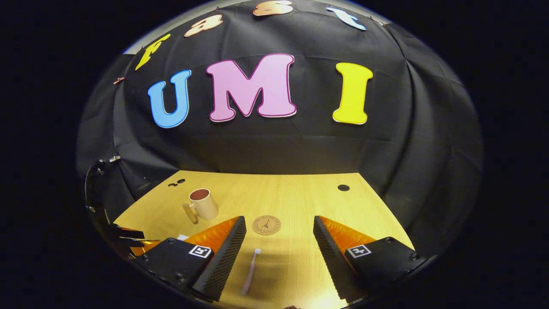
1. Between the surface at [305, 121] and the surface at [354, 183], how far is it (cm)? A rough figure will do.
39 cm
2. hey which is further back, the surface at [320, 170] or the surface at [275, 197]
the surface at [320, 170]
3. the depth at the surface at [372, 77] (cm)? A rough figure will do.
40 cm
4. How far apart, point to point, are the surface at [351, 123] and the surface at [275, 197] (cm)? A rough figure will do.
48 cm
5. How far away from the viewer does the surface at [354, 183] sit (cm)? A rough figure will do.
56 cm
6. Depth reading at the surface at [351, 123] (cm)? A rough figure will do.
51 cm
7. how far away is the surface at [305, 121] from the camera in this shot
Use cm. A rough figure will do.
53 cm
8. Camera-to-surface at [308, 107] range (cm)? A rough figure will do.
50 cm
